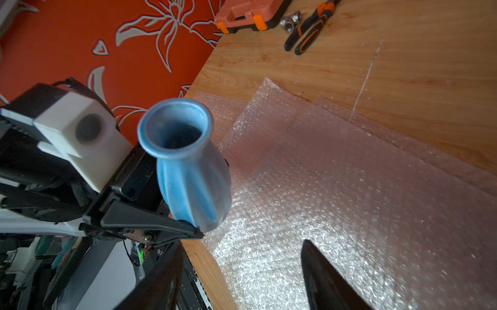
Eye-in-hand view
[request] Moving forward 7 centimetres along where it's aimed, does the hand stay short of the blue vase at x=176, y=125?
[reply] Nope
[request] Moving forward 10 centimetres along where it's aimed, does the hand stay short of the bubble wrap at x=399, y=223?
[reply] Nope
[request] Does the bubble wrap at x=399, y=223 lie on the left-hand or right-hand side of the gripper?
[reply] Right
